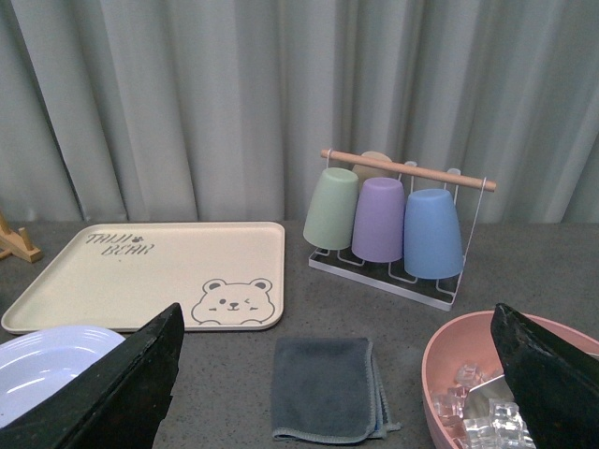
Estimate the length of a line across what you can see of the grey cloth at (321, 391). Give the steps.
True size ~ 12.3 cm
Edge pixels: (271, 391), (383, 391)
Apparent size = 383 - 271 = 112 px
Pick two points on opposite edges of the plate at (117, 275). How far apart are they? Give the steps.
True size ~ 39.6 cm
Edge pixels: (36, 279), (283, 275)
Apparent size = sqrt((283 - 36)**2 + (279 - 275)**2) = 247 px
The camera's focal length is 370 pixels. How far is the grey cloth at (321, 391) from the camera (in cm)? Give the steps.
Distance from the camera = focal length * true size / apparent size = 370 * 12.3 / 112 = 40.6 cm
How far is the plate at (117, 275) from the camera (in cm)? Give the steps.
Distance from the camera = focal length * true size / apparent size = 370 * 39.6 / 247 = 59.3 cm
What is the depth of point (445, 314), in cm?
52.4
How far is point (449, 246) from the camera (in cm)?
48.1
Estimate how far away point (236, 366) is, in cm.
44.9
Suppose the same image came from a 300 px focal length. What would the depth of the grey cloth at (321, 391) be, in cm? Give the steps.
Distance from the camera = focal length * true size / apparent size = 300 * 12.3 / 112 = 32.9 cm
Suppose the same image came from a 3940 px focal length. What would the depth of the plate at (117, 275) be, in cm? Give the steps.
Distance from the camera = focal length * true size / apparent size = 3940 * 39.6 / 247 = 631.7 cm
